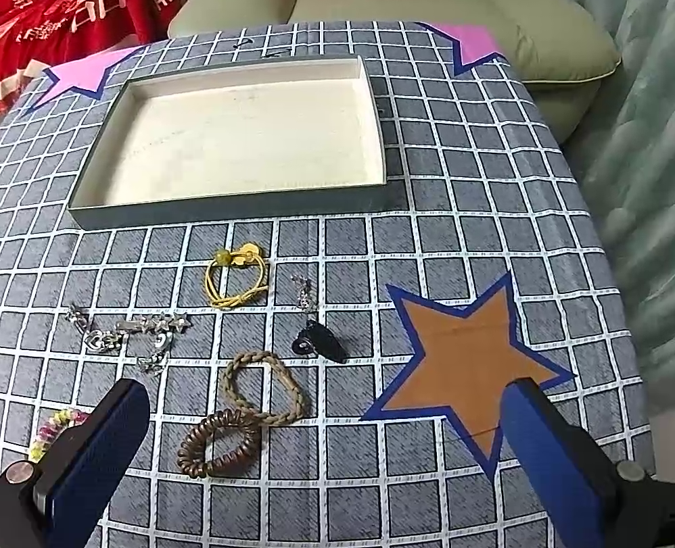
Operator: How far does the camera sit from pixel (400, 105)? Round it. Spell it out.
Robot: Forty-three centimetres.
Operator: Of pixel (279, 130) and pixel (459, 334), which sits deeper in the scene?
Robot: Pixel (279, 130).
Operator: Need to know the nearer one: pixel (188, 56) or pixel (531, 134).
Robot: Pixel (531, 134).
